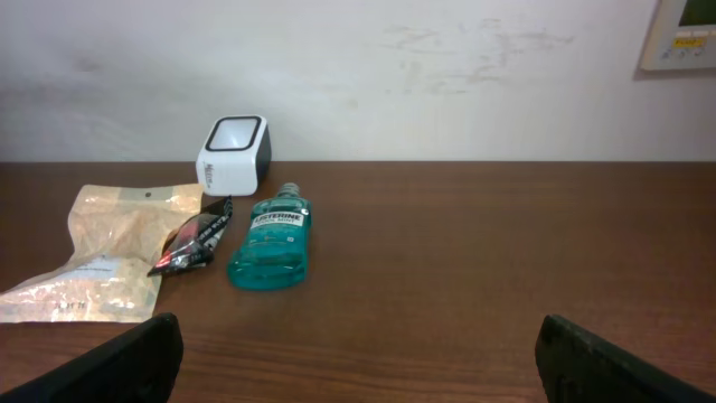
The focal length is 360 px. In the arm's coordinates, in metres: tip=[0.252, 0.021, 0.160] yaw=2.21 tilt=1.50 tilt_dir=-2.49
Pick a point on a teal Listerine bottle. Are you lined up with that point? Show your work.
Teal Listerine bottle: at (270, 262)
Spot straight below the gripper: below the picture
Offset right in the picture ~ -0.093 m
Offset up in the picture ~ 0.214 m
Picture right, in the arm's axes = (cos(yaw), sin(yaw)) = (cos(2.21), sin(2.21)) = (-0.597, 0.803)
Picture up, in the arm's axes = (-sin(yaw), cos(yaw)) = (-0.803, -0.597)
Move = offset right * picture right + offset up * picture up = -0.093 * (-0.597, 0.803) + 0.214 * (-0.803, -0.597) = (-0.116, -0.202) m
Goal = tip + move = (0.252, 0.021) + (-0.116, -0.202) = (0.136, -0.181) m
Distance to move = sqrt((-0.116)**2 + (-0.202)**2) = 0.233 m
Lined up (within 0.02 m)? 0.233 >= 0.02, so no
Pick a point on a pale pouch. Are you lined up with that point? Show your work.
Pale pouch: at (101, 290)
Spot straight below the gripper: below the picture
Offset right in the picture ~ -0.219 m
Offset up in the picture ~ 0.158 m
Picture right, in the arm's axes = (cos(yaw), sin(yaw)) = (cos(2.21), sin(2.21)) = (-0.597, 0.803)
Picture up, in the arm's axes = (-sin(yaw), cos(yaw)) = (-0.803, -0.597)
Move = offset right * picture right + offset up * picture up = -0.219 * (-0.597, 0.803) + 0.158 * (-0.803, -0.597) = (0.004, -0.270) m
Goal = tip + move = (0.252, 0.021) + (0.004, -0.270) = (0.256, -0.249) m
Distance to move = sqrt(0.004**2 + (-0.270)**2) = 0.270 m
Lined up (within 0.02 m)? 0.270 >= 0.02, so no
